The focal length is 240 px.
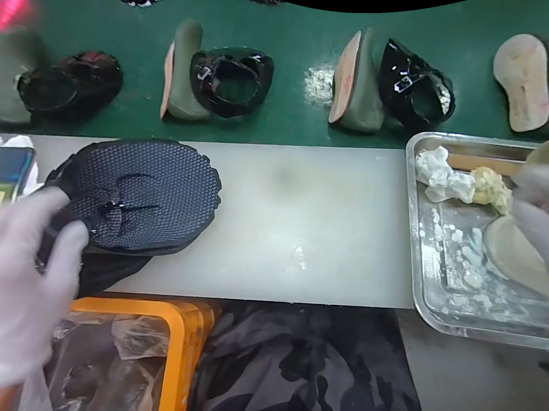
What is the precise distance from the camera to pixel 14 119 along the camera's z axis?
1.458 ft

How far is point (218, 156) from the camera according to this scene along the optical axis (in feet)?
1.162

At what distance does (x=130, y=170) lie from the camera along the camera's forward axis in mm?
349

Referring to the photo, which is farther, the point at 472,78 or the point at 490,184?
the point at 472,78

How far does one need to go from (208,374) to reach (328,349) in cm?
19.5

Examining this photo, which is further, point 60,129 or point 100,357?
point 60,129

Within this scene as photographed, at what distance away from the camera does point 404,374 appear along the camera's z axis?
38.8 centimetres

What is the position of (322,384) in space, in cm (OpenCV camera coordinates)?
(6.4, 24.0, 31.8)

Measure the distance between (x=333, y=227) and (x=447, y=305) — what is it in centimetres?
17.8

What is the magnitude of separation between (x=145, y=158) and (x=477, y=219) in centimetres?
49.9

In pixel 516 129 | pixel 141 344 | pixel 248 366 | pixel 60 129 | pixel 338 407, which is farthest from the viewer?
pixel 60 129

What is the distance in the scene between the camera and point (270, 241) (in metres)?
0.349

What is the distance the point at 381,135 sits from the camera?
1.519ft

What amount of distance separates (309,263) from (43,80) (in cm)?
61.6

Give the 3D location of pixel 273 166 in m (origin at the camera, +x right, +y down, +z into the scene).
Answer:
(-0.002, -0.062, 0.376)

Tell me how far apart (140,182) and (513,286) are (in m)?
0.533

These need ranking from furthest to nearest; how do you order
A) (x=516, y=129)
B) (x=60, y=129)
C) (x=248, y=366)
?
(x=60, y=129) → (x=516, y=129) → (x=248, y=366)

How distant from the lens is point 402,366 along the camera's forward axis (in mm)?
393

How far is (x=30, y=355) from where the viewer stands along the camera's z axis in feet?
0.617

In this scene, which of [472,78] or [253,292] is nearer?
[253,292]

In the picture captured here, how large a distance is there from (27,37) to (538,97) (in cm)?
99.2

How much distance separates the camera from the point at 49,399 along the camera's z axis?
0.362m

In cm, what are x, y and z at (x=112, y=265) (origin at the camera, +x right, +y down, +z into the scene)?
(-20.3, 7.6, 30.0)
